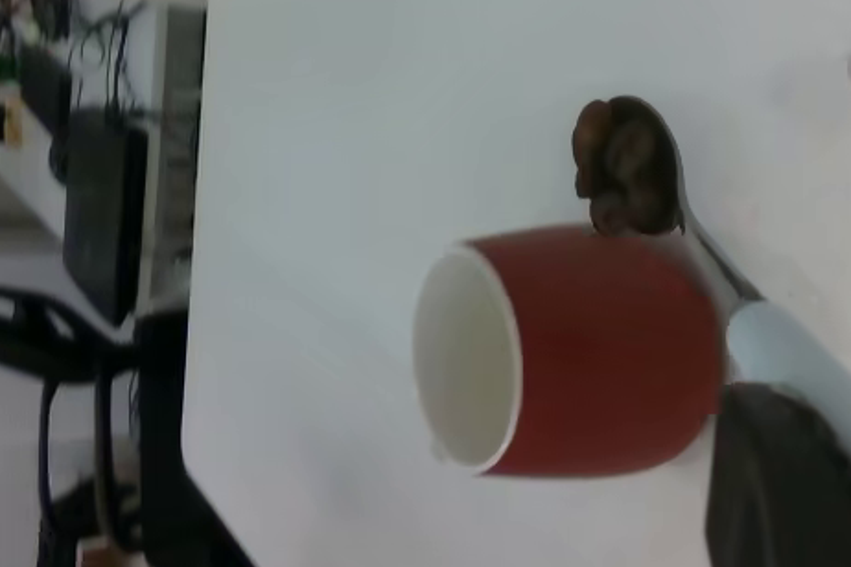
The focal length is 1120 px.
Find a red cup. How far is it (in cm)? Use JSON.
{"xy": [571, 352], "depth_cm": 35.4}
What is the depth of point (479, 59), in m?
0.532
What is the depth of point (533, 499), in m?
0.492
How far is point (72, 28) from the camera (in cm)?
167.4
